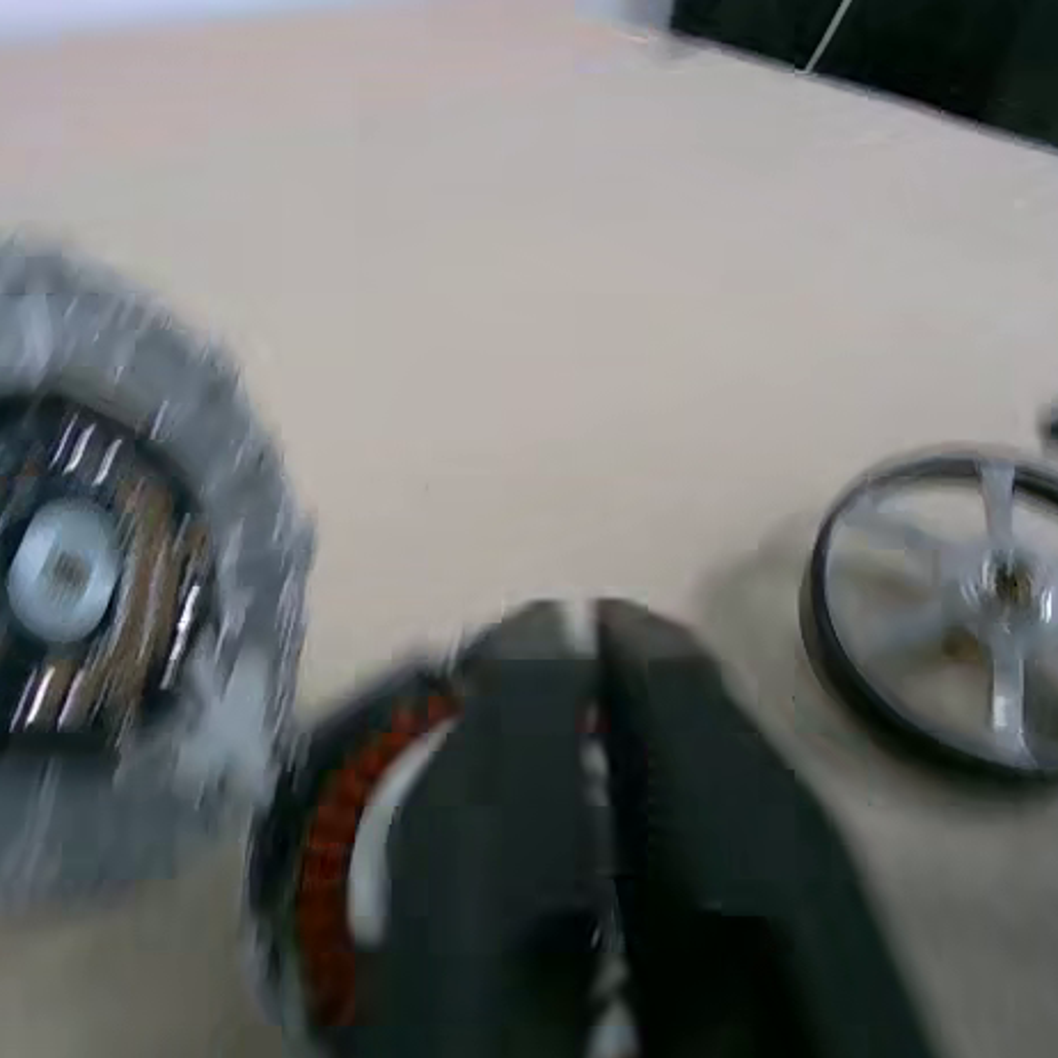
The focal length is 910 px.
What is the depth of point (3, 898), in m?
0.113
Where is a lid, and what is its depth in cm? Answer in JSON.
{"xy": [33, 575], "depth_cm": 12.9}
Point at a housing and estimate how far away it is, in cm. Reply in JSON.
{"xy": [321, 850], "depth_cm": 15.2}
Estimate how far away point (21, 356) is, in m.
0.131
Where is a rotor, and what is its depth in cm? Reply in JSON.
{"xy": [1006, 605], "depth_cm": 20.0}
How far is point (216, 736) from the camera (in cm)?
14.6
